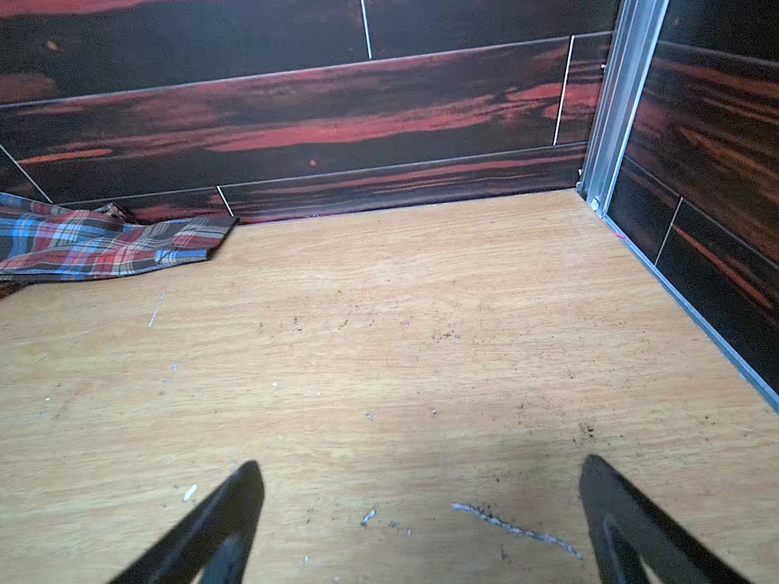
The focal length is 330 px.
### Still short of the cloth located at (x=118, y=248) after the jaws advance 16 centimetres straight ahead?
yep

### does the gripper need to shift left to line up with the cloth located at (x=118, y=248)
yep

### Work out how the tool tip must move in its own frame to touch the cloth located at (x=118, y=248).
left by 33.3 centimetres; down by 4.4 centimetres; forward by 29.5 centimetres

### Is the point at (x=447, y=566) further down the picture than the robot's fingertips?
yep

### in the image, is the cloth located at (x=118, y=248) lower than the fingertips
nope

